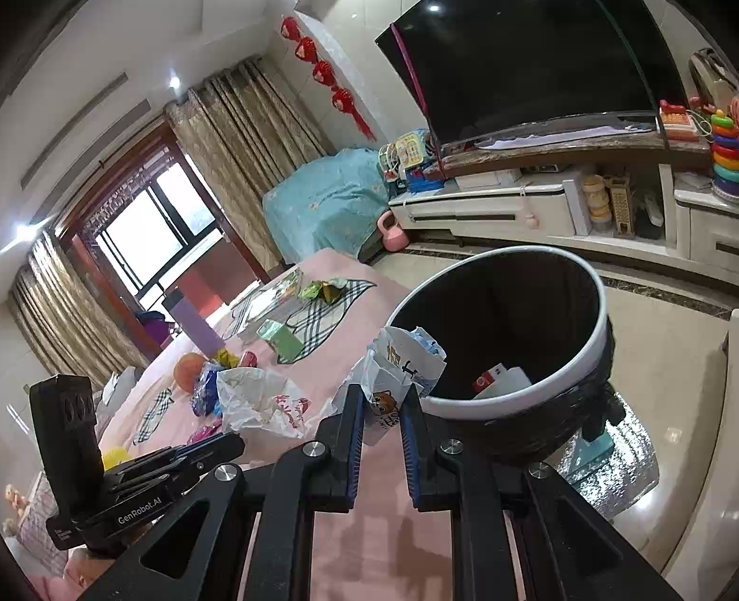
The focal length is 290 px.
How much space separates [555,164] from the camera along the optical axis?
758mm

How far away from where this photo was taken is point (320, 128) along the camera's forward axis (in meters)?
2.416

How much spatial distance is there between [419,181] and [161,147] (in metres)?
2.645

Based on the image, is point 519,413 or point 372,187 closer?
point 519,413

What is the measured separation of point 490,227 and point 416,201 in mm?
484

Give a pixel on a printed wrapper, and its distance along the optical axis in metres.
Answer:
[401, 366], 0.116 metres

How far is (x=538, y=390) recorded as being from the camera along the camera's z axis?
0.455ft

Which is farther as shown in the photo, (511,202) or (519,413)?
(511,202)

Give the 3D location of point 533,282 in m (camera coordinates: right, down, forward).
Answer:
(0.175, -0.022, 0.276)

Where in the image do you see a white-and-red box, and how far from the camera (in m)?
[490, 377], 0.321 m

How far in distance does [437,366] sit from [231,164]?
2.680 m

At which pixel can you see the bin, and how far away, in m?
(604, 333), 0.145 m

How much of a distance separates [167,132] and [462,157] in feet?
8.479

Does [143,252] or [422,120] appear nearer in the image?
[422,120]

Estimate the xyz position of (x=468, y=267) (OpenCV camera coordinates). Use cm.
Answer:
(11.0, -3.7, 31.1)

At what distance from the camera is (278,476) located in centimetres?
6.2

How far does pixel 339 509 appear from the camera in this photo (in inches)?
2.38

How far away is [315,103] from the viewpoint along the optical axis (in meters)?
2.151

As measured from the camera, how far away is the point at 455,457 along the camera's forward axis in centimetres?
7.0

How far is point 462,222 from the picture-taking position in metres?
1.320
